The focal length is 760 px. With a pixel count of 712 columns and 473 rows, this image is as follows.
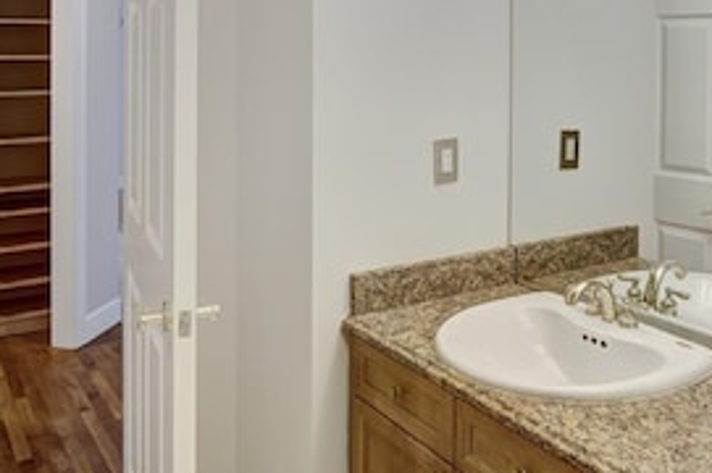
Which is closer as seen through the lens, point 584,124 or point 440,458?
point 440,458

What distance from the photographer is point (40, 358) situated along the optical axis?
3690mm

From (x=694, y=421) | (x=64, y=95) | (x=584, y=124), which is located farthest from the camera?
(x=64, y=95)

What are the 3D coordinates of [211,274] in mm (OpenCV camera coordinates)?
(-415, 98, 2224)

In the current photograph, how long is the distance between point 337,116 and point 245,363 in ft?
2.64

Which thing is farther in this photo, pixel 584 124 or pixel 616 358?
pixel 584 124

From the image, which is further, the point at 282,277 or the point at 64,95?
the point at 64,95

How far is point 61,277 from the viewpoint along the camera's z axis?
371 centimetres

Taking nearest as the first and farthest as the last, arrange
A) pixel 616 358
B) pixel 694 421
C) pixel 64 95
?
pixel 694 421
pixel 616 358
pixel 64 95

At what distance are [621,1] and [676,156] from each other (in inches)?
15.7

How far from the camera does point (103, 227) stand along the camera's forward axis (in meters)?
3.87

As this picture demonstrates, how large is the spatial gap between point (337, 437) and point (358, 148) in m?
0.70

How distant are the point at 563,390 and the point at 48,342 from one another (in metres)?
3.15

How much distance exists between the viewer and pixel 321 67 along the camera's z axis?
1.74 metres

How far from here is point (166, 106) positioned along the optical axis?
58.7 inches

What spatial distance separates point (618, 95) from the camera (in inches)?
71.2

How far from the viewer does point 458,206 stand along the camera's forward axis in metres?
2.00

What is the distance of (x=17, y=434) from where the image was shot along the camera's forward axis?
296 centimetres

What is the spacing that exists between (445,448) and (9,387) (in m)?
2.43

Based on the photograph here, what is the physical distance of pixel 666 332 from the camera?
1.62 meters

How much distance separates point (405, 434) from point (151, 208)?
2.45ft

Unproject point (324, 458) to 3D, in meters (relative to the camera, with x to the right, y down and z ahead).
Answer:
(-0.08, 0.52, 1.93)

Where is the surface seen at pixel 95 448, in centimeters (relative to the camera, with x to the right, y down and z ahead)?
(-94, 74, 289)
